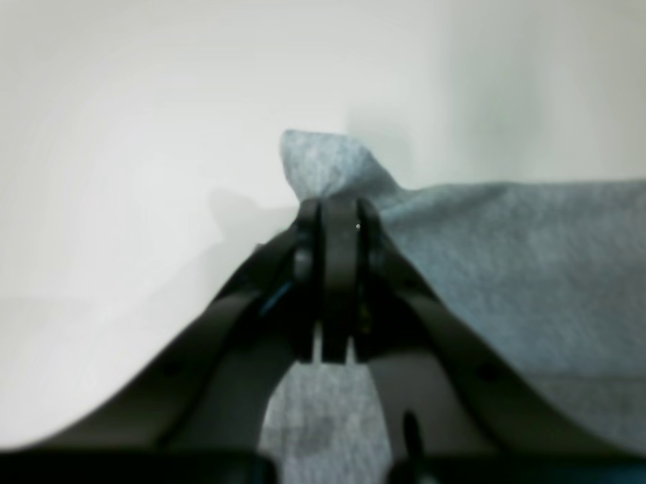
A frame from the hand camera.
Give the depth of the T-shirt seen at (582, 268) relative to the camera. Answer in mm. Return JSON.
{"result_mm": 175}
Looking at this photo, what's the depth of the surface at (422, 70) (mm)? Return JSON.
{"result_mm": 199}
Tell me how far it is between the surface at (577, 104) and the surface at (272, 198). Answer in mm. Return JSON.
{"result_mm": 180}
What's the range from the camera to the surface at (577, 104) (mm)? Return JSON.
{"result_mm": 208}
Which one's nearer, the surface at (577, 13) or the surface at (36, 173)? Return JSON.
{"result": "surface at (36, 173)"}
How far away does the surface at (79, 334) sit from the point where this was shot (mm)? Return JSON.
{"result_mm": 171}
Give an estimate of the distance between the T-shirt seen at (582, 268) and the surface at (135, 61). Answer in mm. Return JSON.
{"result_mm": 233}
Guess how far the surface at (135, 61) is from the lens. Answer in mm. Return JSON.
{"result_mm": 182}
